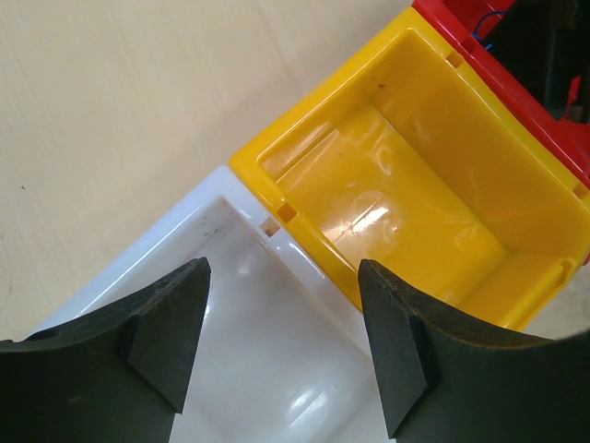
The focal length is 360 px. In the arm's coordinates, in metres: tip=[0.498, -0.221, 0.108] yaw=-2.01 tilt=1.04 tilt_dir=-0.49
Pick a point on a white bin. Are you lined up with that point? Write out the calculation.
White bin: pixel (240, 276)
Spot straight below the gripper: (283, 266)
Gap right in the image ~ -0.024 m
Gap up in the image ~ -0.003 m
Image right, in the arm's axes = (cos(yaw), sin(yaw)) = (cos(-2.01), sin(-2.01)) = (-0.425, -0.905)
Image up, in the arm's axes = (-sin(yaw), cos(yaw)) = (0.905, -0.425)
Move = gap right * image right + gap up * image up = -0.024 * (-0.425, -0.905) + (-0.003) * (0.905, -0.425) = (0.007, 0.023) m
Goal = tip + move = (0.498, -0.221) + (0.007, 0.023) = (0.505, -0.198) m
Length of the move = sqrt(0.007**2 + 0.023**2) = 0.024 m
Lined up (within 0.02 m)? 0.024 >= 0.02, so no
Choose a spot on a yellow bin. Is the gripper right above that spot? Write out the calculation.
Yellow bin: pixel (397, 204)
Spot straight below the gripper: (283, 266)
Gap right in the image ~ 0.080 m
Gap up in the image ~ 0.044 m
Image right, in the arm's axes = (cos(yaw), sin(yaw)) = (cos(-2.01), sin(-2.01)) = (-0.425, -0.905)
Image up, in the arm's axes = (-sin(yaw), cos(yaw)) = (0.905, -0.425)
Move = gap right * image right + gap up * image up = 0.080 * (-0.425, -0.905) + 0.044 * (0.905, -0.425) = (0.006, -0.091) m
Goal = tip + move = (0.498, -0.221) + (0.006, -0.091) = (0.504, -0.312) m
Length of the move = sqrt(0.006**2 + (-0.091)**2) = 0.091 m
Lined up (within 0.02 m)? 0.091 >= 0.02, so no
